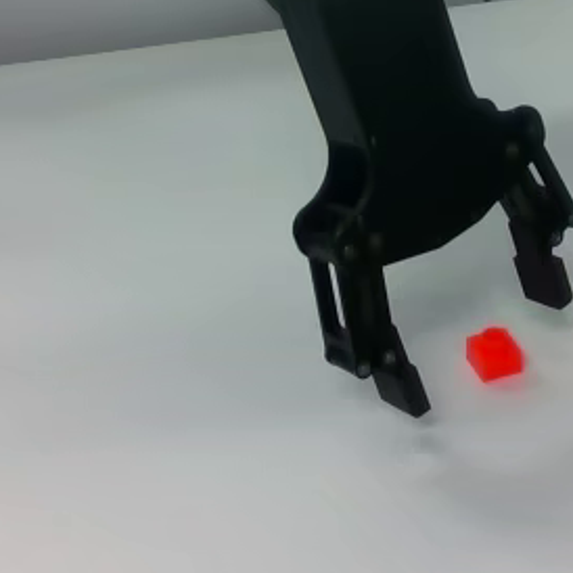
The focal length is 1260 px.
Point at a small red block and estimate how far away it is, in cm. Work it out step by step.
Pixel: (494, 352)
Opposite edges: (482, 333), (507, 377)
Span in pixels = √((507 - 482)² + (377 - 333)²) = 51 px
True span ≈ 1.7 cm
Distance from the camera = focal length · true span / span in pixels = 1260 · 1.7 / 51 = 42.0 cm
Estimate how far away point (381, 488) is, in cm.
40.5
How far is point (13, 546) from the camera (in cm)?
39.8
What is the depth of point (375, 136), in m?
0.355
